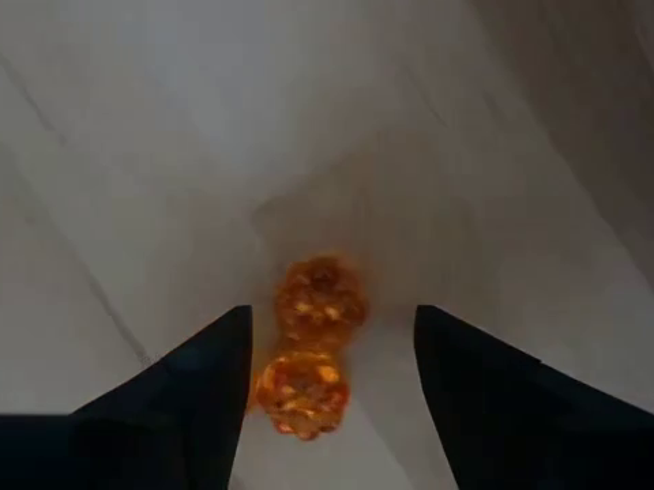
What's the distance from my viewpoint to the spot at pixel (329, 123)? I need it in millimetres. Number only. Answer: 105
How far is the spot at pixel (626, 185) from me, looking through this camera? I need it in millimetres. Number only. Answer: 107
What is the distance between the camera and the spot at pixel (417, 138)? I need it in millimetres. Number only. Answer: 105
